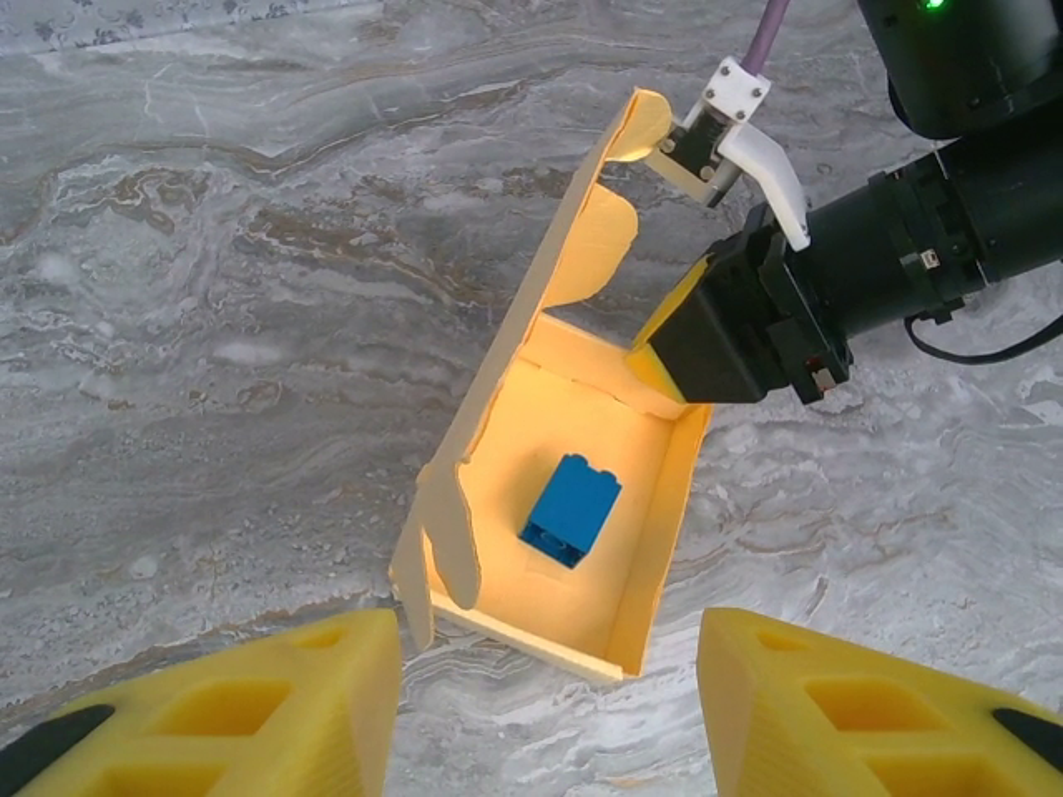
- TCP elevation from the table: 22 centimeters
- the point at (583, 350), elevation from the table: 3 centimeters
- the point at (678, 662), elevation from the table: 0 centimeters
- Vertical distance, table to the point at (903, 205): 16 centimeters
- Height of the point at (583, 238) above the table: 11 centimeters
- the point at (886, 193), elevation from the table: 16 centimeters
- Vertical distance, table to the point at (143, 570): 0 centimeters
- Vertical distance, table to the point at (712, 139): 15 centimeters
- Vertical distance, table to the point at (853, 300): 13 centimeters
